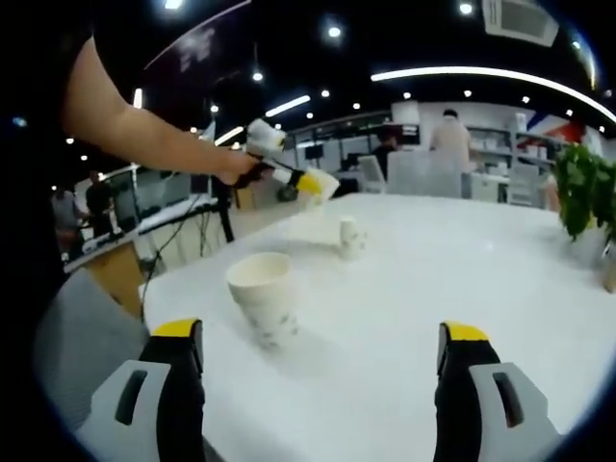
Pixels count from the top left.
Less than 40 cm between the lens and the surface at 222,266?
No.
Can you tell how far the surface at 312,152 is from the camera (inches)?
184.8 in.
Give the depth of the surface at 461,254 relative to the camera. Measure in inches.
14.8 in.
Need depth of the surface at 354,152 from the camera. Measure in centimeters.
528.3 cm.
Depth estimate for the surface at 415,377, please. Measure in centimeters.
15.5 cm.
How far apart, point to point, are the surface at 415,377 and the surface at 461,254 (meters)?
0.329 m.
